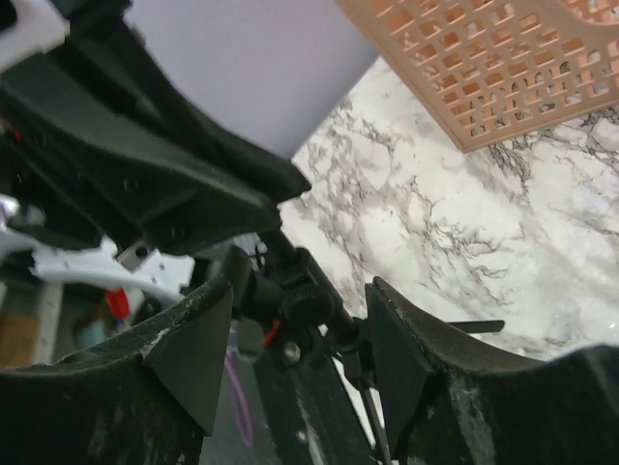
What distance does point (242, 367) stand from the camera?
0.568 m

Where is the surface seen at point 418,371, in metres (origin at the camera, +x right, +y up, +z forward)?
(0.020, -0.026, 0.071)

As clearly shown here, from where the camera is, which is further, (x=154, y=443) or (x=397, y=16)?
(x=397, y=16)

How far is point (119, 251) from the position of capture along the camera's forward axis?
185 millimetres

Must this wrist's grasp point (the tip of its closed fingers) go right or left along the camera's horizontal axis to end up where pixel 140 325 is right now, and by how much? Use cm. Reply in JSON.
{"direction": "left", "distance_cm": 3.8}

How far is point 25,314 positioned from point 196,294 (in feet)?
9.236

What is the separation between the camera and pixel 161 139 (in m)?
0.146

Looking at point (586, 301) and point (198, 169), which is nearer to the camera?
point (198, 169)

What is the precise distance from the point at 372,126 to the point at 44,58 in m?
0.478

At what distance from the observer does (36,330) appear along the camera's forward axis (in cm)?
225.0

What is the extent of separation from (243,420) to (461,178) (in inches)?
16.80

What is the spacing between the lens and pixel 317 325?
16.7cm

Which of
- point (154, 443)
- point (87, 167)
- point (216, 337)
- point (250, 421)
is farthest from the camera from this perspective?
point (250, 421)

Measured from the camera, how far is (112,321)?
92.53 inches

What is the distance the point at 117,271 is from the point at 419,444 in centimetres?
45.7

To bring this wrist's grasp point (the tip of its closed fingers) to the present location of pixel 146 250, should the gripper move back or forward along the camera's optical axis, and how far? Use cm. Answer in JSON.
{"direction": "forward", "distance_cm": 3.8}

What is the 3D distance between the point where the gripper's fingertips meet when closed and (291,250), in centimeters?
2.7

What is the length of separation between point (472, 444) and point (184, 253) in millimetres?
153

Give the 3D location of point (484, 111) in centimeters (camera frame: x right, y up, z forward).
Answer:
(17.4, 12.5, 38.2)

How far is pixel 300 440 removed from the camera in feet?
1.462

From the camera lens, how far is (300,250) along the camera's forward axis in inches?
7.02

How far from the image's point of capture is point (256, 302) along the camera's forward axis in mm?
514

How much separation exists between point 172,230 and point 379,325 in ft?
0.365

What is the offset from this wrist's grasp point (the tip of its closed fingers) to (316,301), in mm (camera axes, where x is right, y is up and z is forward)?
(8, -9, 12)

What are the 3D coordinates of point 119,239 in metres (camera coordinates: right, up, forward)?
(-0.094, -0.002, 0.184)

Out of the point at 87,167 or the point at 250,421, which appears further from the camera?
the point at 250,421

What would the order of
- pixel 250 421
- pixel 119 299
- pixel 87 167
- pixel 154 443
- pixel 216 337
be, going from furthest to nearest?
pixel 119 299 > pixel 250 421 > pixel 87 167 > pixel 216 337 > pixel 154 443
